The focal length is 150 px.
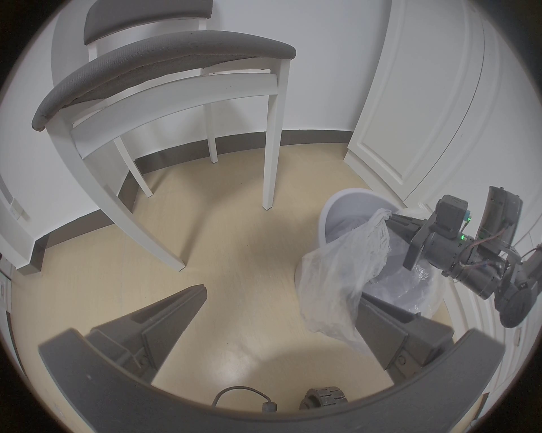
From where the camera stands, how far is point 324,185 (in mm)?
609

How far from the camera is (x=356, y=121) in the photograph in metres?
0.794

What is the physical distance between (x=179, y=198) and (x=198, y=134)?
12.25 inches

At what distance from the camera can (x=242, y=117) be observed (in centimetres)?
58.7

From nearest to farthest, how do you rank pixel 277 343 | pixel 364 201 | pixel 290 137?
1. pixel 364 201
2. pixel 277 343
3. pixel 290 137

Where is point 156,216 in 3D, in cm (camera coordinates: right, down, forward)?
(-41.5, -0.3, 45.0)

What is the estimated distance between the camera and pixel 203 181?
1.854ft

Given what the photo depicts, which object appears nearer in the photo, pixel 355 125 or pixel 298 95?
pixel 298 95

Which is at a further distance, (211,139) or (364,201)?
(211,139)

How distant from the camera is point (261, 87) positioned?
7.69 inches

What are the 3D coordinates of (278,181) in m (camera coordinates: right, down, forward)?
(0.033, -0.146, 0.597)

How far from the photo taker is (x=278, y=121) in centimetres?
27.0

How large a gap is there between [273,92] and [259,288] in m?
0.434

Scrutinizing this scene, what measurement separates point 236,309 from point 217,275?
0.102m

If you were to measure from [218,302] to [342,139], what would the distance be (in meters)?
1.139

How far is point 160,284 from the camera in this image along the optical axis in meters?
0.324

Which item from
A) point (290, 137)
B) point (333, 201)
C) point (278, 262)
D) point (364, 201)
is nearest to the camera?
point (333, 201)

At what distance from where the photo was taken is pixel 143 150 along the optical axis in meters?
0.497

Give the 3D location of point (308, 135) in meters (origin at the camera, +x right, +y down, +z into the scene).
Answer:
(0.222, -0.485, 0.784)

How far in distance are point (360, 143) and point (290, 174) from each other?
392 mm

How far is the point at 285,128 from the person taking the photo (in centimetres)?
71.3

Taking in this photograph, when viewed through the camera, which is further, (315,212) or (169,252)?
(315,212)

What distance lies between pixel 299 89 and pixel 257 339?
952 millimetres
